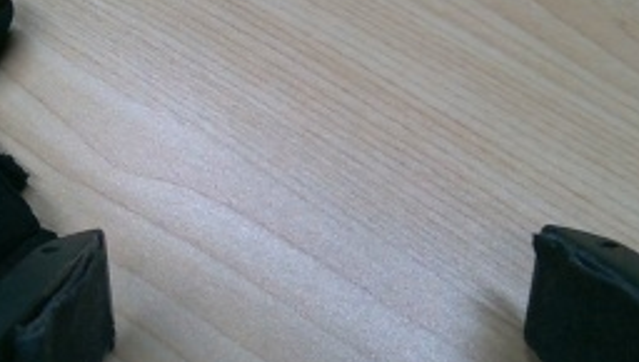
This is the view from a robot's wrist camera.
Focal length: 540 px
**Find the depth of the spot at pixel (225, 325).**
0.102 meters

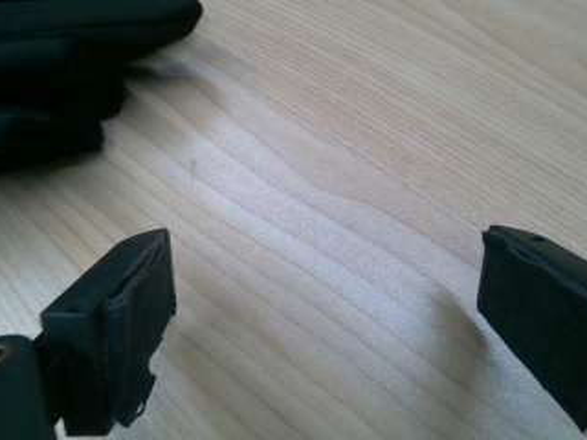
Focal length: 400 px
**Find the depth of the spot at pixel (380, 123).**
0.142 meters

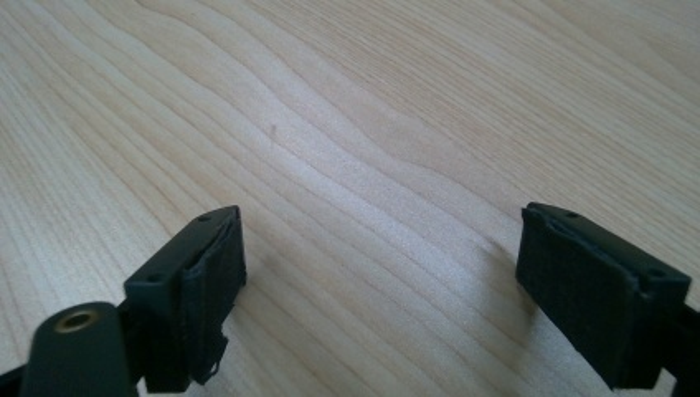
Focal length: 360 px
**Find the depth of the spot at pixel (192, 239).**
0.072 meters

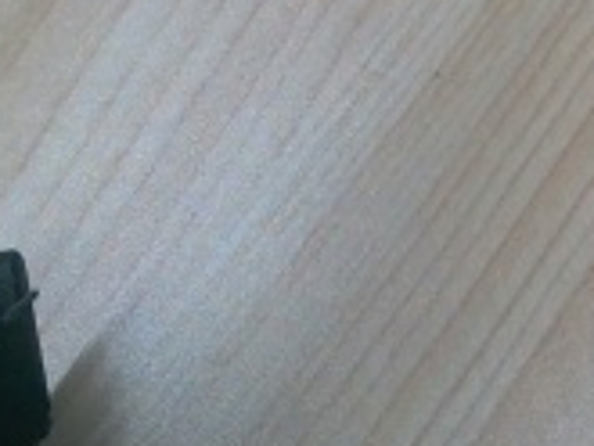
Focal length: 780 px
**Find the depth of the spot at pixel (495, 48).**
0.119 meters

